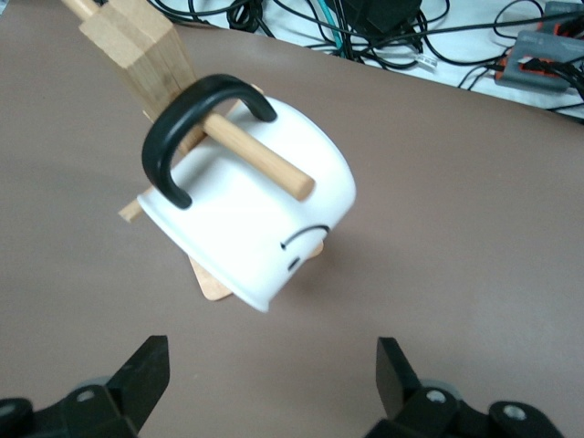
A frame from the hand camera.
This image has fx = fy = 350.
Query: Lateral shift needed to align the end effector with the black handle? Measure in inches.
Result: Left 1.1 inches
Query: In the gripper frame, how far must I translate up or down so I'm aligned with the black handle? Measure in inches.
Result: Up 4.4 inches
